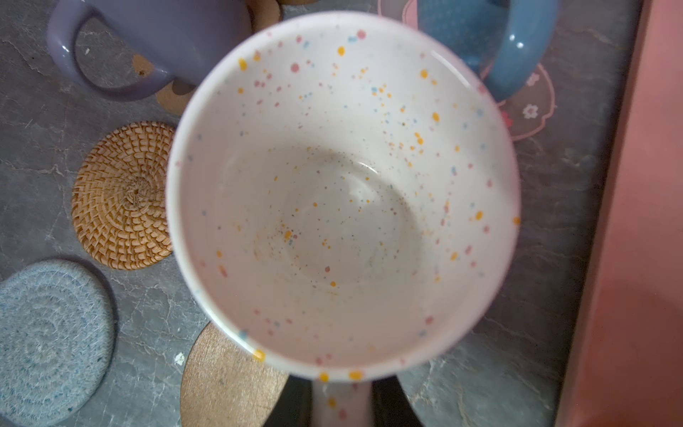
the spot at (388, 111) vs the spot at (54, 396) farther: the spot at (54, 396)
depth reading for the spot at (376, 141): 4 inches
the spot at (102, 380) → the spot at (323, 339) length: 8 inches
viewer distance to the spot at (102, 380): 7 inches
nearest to cam (the spot at (570, 87)|the spot at (463, 131)): the spot at (463, 131)
